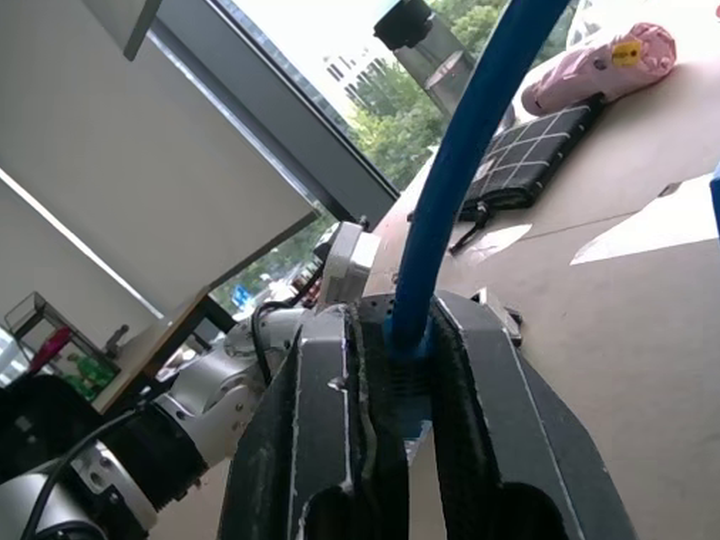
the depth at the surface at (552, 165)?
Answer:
47.0 cm.
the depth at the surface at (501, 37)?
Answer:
6.6 cm.
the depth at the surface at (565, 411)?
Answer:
6.9 cm.
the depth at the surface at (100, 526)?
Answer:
29.2 cm.
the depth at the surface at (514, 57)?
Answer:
6.6 cm.
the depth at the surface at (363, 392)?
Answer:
7.1 cm.
